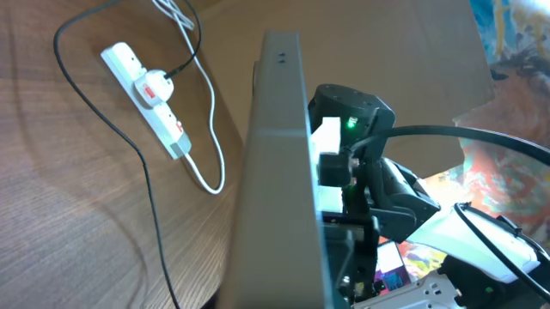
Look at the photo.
Input: Tell me the distance from the camera to the point at (173, 267).
Output: 39.1 centimetres
Input: which is deeper the point at (123, 296) or the point at (511, 168)
Output: the point at (511, 168)
Input: how far away is the point at (124, 81) from the point at (198, 145)
Output: 21.3 centimetres
Input: How far away does the point at (480, 184) sit from the point where this was shot?
Output: 228.1 centimetres
Input: Need the closer of the point at (488, 205) and the point at (124, 81) to the camera.
Output: the point at (124, 81)
